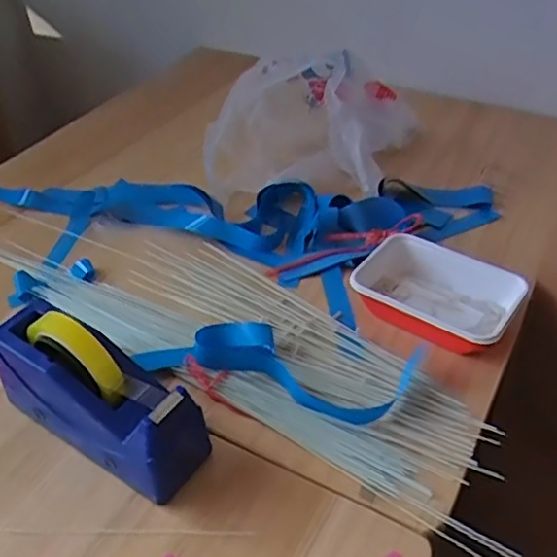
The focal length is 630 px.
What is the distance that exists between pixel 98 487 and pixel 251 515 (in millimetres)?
136

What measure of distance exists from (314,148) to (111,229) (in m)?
0.321

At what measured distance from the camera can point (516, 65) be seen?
2.455ft

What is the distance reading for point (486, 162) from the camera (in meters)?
0.937

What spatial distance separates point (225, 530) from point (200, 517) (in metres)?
0.025

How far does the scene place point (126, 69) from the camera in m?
1.502

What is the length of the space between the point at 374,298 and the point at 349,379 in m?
0.095

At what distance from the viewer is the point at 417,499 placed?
53.5 cm

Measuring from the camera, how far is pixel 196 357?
0.639 metres

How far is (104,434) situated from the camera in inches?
20.51

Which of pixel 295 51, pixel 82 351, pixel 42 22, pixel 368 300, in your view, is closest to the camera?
pixel 82 351

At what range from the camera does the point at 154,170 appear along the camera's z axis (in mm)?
1369

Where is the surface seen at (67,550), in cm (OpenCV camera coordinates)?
(-17.2, 22.2, 51.5)

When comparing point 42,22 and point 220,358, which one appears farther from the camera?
point 42,22

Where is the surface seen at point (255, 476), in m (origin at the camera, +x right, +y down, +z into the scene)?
(-0.021, 0.177, 0.564)

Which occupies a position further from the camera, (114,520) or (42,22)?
(42,22)

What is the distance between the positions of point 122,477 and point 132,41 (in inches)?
44.25

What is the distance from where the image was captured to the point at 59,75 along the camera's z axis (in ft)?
5.369

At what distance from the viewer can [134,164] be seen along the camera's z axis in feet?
4.611

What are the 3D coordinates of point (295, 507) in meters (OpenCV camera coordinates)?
(0.015, 0.198, 0.545)

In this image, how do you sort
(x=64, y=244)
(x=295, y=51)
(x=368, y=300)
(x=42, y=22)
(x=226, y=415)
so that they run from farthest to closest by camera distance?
(x=42, y=22), (x=295, y=51), (x=64, y=244), (x=368, y=300), (x=226, y=415)

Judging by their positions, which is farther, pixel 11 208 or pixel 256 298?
pixel 11 208

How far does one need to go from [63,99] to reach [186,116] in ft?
1.843
